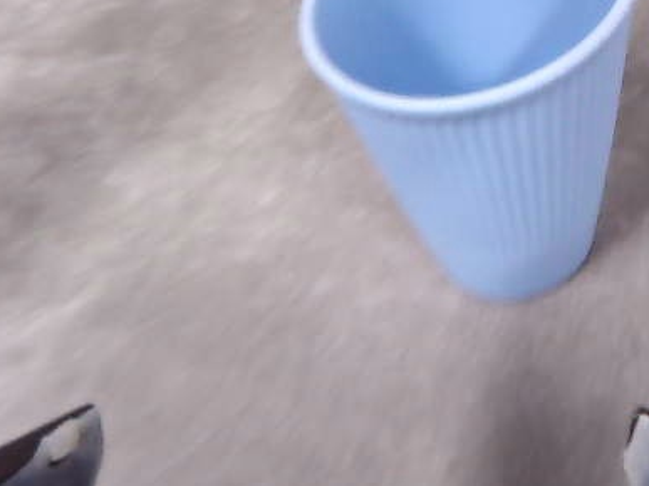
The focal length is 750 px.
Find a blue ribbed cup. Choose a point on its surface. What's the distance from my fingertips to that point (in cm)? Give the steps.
Where the fingertips would meet: at (368, 424), depth: about 13.4 cm
Blue ribbed cup: at (465, 20), depth: about 22.9 cm
Forward = object depth - fingertip depth = 22.9 - 13.4 = 9.5 cm
Right of the fingertips: about 2.9 cm
Down from the fingertips: about -10.4 cm
Total distance = sqrt(forward^2 + right^2 + down^2) = sqrt(9.5^2 + 2.9^2 + (-10.4)^2) = 14.4 cm
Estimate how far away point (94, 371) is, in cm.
28.5
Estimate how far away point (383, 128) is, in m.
0.179
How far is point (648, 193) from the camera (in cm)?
26.1
